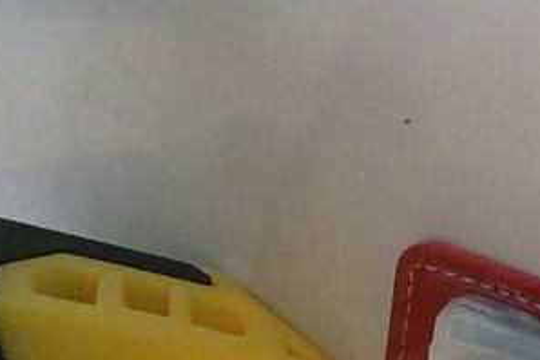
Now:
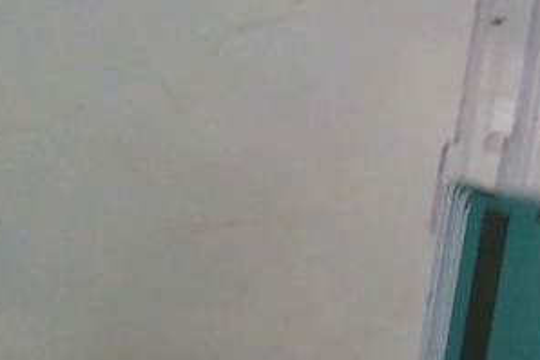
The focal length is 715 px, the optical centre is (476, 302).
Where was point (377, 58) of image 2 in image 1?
out of view
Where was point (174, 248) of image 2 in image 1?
out of view
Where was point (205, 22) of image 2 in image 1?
out of view
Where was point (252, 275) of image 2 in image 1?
out of view
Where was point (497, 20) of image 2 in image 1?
out of view
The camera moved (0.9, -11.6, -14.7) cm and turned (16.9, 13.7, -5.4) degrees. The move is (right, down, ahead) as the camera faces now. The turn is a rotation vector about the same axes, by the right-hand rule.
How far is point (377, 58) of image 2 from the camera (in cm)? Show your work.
Match in image 1: out of view, so can't triangulate
Depth by eye ~ 24.1 cm
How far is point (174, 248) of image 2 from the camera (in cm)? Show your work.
Match in image 1: out of view, so can't triangulate
Depth by eye ~ 27.0 cm
